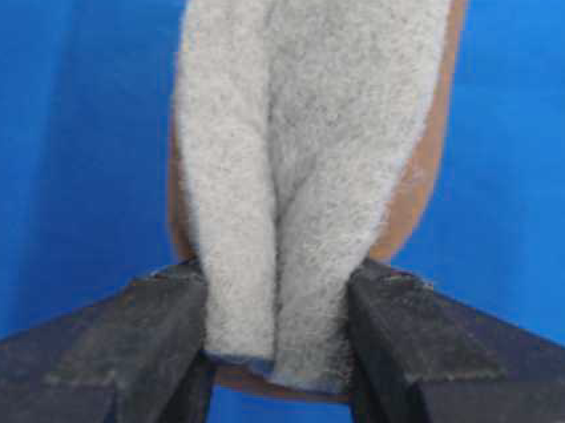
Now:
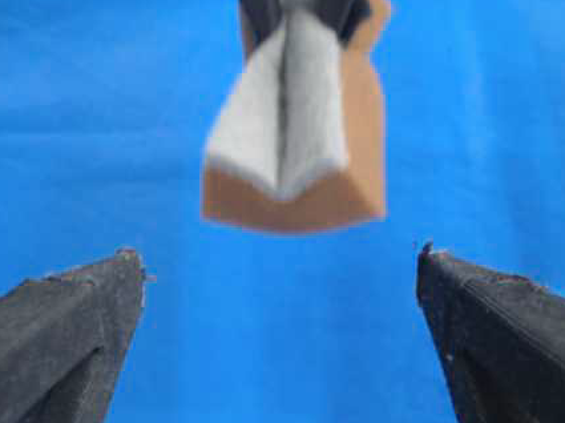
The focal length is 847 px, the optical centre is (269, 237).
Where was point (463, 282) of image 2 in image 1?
on the gripper
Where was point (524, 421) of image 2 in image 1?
on the gripper
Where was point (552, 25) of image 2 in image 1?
out of view
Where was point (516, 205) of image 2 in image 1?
out of view
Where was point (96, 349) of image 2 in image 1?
on the gripper
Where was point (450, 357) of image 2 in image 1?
on the gripper
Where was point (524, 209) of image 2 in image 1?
out of view
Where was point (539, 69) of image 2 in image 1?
out of view
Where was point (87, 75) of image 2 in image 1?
out of view
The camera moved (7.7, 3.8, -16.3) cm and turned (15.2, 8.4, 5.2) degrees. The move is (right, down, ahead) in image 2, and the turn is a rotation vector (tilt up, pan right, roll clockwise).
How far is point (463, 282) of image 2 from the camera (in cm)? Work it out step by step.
Same point in image 1: it moves with the camera, so can't triangulate
Depth by eye ~ 13.8 cm
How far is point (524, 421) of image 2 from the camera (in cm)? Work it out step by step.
Same point in image 1: it moves with the camera, so can't triangulate
Depth by eye ~ 13.2 cm
